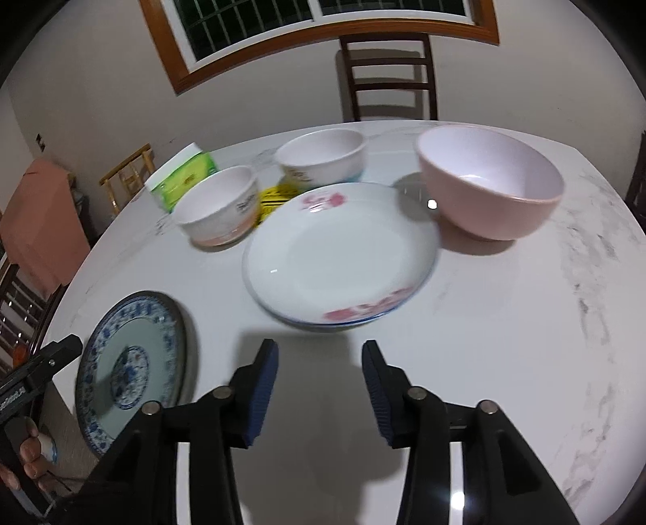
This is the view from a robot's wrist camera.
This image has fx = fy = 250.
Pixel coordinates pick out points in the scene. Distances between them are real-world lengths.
The distance separating pixel (202,250) and pixel (209,227) is roughly 7.2 centimeters.
As for pixel (408,81) and pixel (404,361), the farther away is pixel (408,81).
Of pixel (209,227) and pixel (347,105), the one farther from the camera is pixel (347,105).
